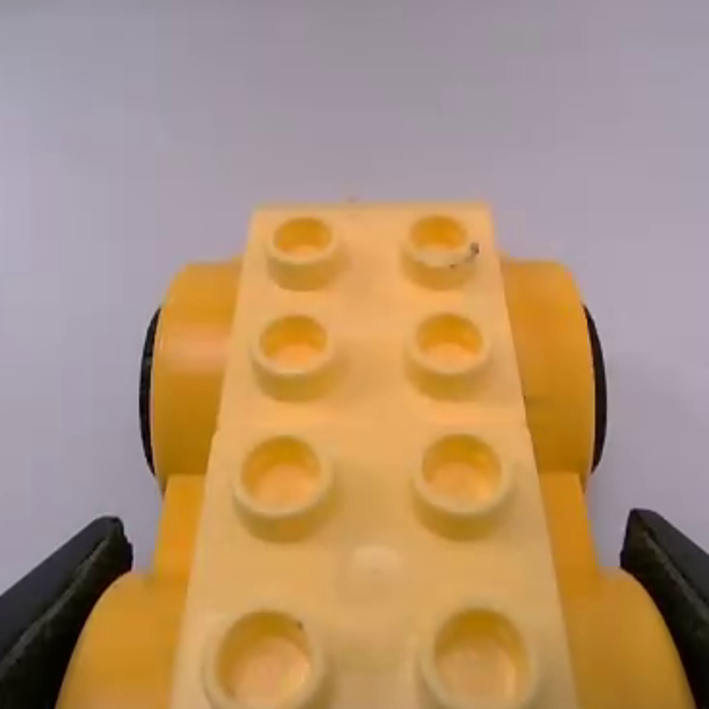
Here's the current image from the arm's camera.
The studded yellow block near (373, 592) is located 3.0 centimetres from the end effector's fingertips.
